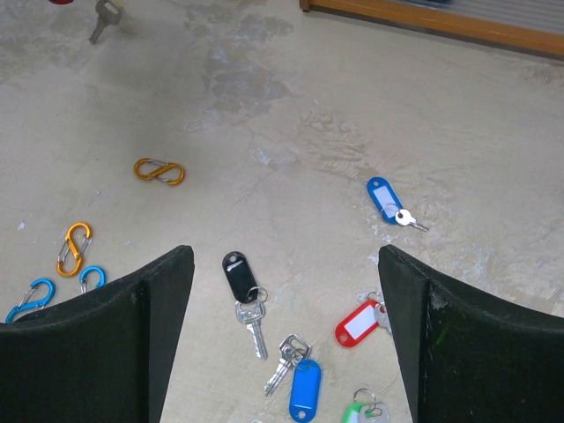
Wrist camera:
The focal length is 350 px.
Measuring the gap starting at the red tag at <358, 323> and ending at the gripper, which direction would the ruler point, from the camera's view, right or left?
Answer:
left
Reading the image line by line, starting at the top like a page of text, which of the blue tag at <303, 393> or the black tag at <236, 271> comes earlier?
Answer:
the black tag
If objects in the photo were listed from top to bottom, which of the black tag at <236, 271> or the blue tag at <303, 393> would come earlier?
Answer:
the black tag
